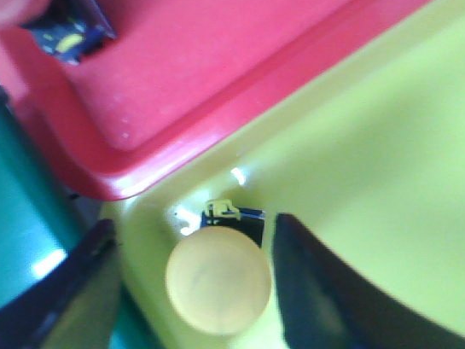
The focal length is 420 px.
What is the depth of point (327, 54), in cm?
18.3
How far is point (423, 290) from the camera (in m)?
0.205
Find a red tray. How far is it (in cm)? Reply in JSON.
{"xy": [264, 33], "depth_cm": 21.8}
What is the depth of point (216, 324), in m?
0.150
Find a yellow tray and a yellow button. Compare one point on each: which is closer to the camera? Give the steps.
Yellow tray: at (366, 161), depth ≈ 21.0 cm
Yellow button: at (217, 279), depth ≈ 15.0 cm
Depths: 15.0 < 21.0
Closer to the camera: yellow button
